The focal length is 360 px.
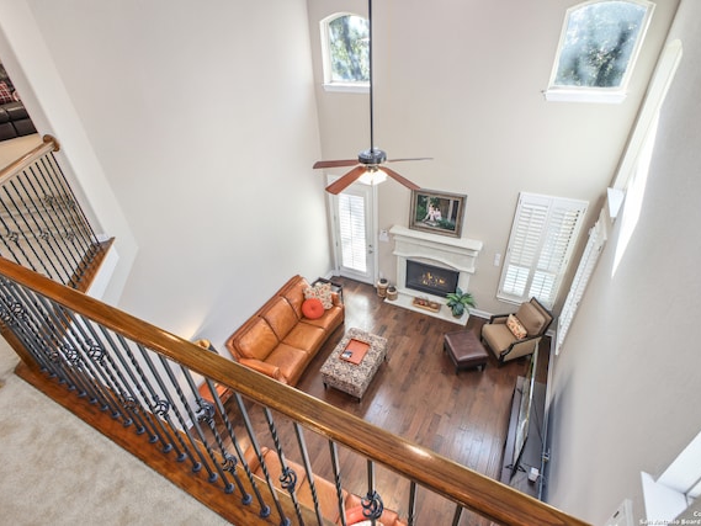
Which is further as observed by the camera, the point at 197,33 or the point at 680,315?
the point at 197,33

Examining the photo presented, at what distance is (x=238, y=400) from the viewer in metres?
1.14

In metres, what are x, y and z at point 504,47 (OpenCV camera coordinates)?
(1.96, -2.75, 4.63)

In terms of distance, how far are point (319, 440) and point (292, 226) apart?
3476 millimetres

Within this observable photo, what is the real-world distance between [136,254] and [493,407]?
5.03 m

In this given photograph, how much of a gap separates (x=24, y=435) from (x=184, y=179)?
3106 mm

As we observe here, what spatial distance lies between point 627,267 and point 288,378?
14.4 feet

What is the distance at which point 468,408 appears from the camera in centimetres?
521

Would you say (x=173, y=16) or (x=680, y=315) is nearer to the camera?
(x=680, y=315)

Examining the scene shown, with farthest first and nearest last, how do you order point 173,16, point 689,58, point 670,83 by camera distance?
point 173,16
point 670,83
point 689,58

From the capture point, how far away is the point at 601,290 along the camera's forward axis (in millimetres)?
3419

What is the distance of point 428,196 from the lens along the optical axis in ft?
20.1

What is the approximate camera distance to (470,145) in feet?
17.7

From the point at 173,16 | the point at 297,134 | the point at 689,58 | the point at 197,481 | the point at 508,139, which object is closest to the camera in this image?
the point at 197,481

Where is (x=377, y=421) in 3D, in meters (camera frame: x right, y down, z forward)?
(0.38, 2.22, 5.09)

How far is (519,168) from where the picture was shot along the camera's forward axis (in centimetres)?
523

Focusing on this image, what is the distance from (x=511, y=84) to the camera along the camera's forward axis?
4.78 meters

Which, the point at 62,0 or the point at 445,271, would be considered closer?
the point at 62,0

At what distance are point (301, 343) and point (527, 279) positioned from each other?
3.88 metres

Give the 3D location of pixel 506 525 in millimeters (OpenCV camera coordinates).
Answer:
(327, 549, 760)

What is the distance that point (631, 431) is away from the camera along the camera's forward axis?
6.36 ft

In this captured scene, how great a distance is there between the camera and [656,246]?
2.18 m

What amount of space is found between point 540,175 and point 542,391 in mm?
2957
